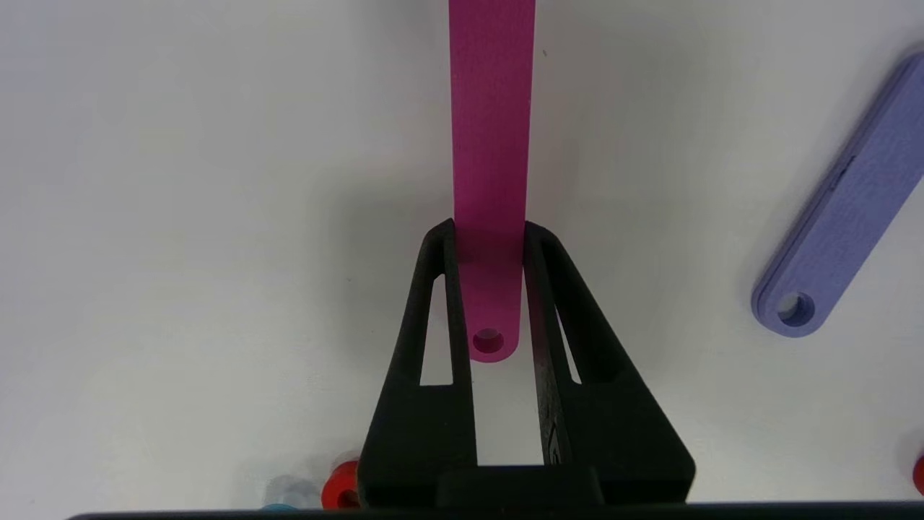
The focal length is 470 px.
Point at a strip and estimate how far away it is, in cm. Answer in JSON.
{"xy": [490, 108], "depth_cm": 10.3}
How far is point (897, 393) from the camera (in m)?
0.14
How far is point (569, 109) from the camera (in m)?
0.14
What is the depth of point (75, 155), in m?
0.15
